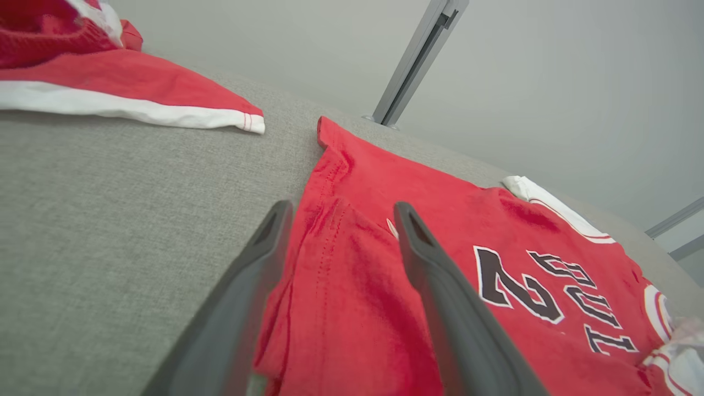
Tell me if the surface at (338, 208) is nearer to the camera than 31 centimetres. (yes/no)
Yes
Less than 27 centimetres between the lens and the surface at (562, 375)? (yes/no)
Yes
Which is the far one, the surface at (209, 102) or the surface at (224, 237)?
The surface at (209, 102)
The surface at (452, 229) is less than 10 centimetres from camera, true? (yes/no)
No
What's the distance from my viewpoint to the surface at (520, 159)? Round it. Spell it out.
Seventy-two centimetres
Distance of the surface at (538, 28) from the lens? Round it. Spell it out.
Fifty-one centimetres
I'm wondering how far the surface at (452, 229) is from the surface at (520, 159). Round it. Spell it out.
Sixty-three centimetres
